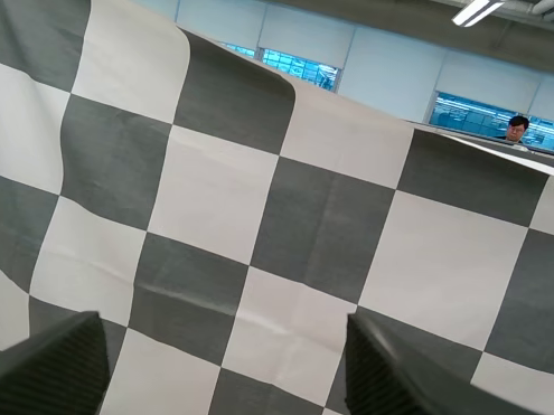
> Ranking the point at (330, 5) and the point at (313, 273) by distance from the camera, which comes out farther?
The point at (330, 5) is farther.
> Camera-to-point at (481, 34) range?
The point at (481, 34) sits about 519.2 cm away.
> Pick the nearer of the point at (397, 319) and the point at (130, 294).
Pretty sure it's the point at (397, 319).
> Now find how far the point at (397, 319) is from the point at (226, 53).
~41.1 cm
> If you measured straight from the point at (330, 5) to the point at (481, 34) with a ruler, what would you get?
They're about 185.6 cm apart.
